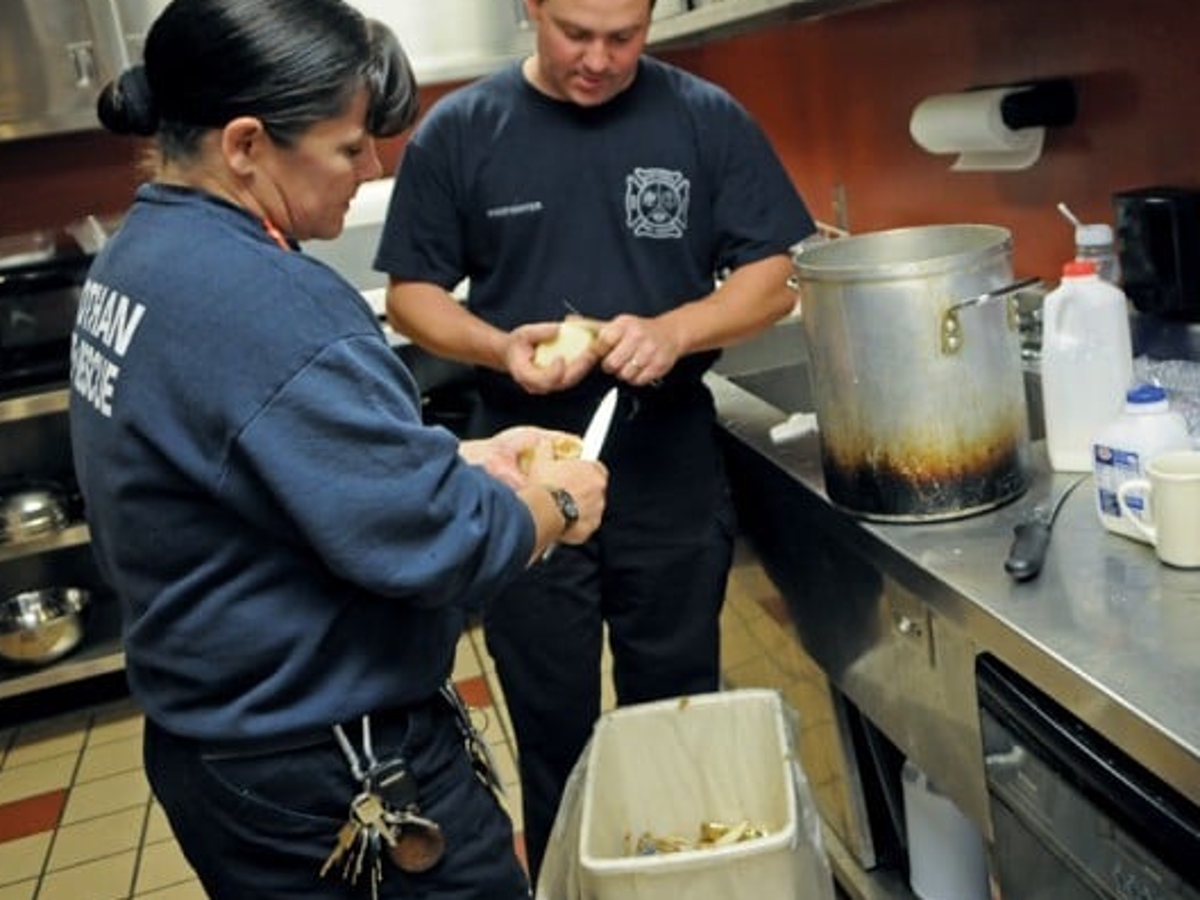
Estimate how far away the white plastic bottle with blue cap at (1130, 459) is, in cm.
136.3
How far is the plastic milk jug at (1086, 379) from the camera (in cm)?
157.4
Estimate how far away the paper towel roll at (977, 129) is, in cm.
222.1
